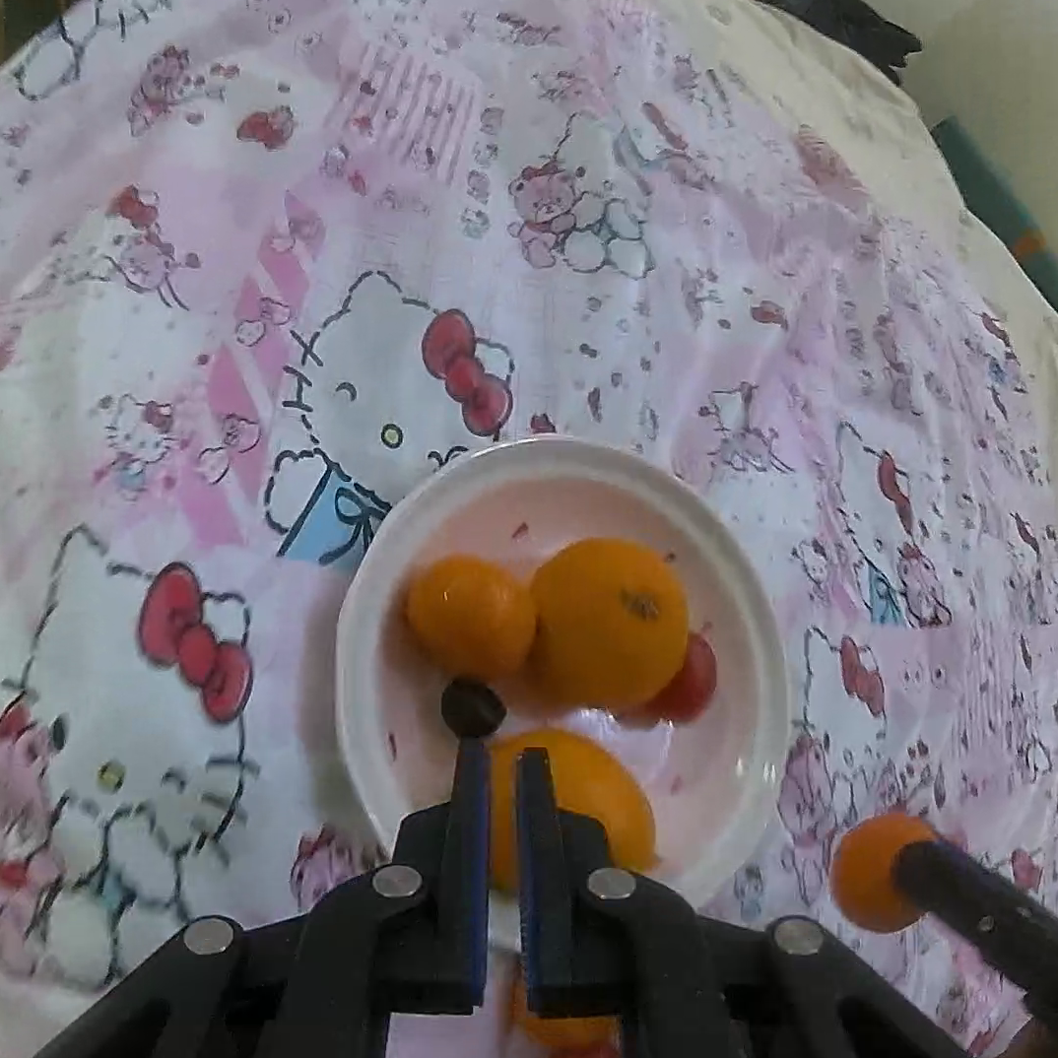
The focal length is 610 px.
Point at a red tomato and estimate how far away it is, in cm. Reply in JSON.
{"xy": [683, 699], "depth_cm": 23.7}
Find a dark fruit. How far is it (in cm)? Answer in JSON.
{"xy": [470, 708], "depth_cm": 20.5}
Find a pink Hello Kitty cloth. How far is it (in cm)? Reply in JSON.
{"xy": [245, 255], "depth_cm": 19.9}
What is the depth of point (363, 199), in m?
0.234
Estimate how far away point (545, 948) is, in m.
0.069
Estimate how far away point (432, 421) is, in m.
0.230
